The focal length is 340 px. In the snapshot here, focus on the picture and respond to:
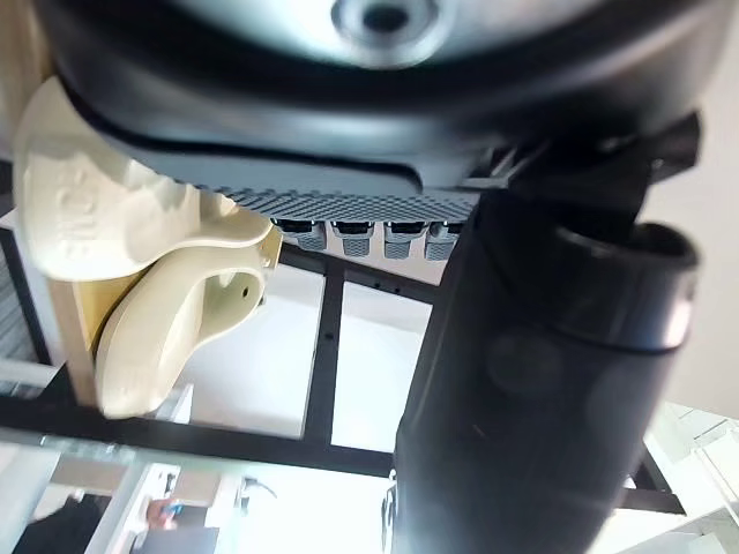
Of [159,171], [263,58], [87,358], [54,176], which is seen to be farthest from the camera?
[87,358]

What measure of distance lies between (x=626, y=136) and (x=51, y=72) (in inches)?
7.07

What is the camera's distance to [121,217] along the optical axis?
0.14 m

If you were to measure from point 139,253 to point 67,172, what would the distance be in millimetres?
50

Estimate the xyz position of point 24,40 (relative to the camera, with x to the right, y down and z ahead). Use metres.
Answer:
(-0.121, -0.085, 0.109)

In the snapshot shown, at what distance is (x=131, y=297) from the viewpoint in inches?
8.54

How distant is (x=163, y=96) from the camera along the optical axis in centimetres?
4.6

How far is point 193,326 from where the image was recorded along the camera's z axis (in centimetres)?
28.3

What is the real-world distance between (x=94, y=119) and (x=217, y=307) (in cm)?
27.4

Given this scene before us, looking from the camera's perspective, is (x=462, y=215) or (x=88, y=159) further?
(x=88, y=159)

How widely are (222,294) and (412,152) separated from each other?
0.961ft

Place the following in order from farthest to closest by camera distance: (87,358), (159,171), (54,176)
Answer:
1. (87,358)
2. (54,176)
3. (159,171)

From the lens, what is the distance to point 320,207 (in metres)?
0.07

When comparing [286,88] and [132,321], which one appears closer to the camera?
[286,88]

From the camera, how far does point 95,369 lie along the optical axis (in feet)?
0.63

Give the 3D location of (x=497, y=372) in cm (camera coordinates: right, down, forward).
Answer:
(1.6, 1.1, 5.1)

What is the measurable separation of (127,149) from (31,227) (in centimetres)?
10.6

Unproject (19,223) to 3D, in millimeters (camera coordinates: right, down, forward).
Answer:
(-130, -25, 120)

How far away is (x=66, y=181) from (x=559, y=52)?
0.15 meters

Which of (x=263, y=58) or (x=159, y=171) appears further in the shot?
(x=159, y=171)

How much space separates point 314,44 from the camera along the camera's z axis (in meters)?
0.04

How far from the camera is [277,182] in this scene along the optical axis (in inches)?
2.54

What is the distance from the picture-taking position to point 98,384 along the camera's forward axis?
19.2 cm
